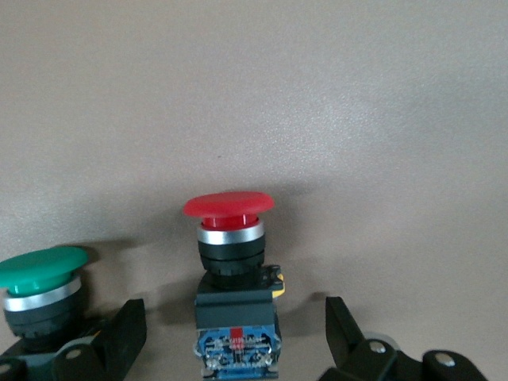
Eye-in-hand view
In a sideways sweep starting at the far left edge of the camera view, does the gripper line up with the green-capped button located at (34, 273) before or after its current spot?

before

Viewing this image upside down (turned, not mirrored), which side of the green-capped button located at (34, 273) is the red cap located at (228, 210) on, right or left?

left

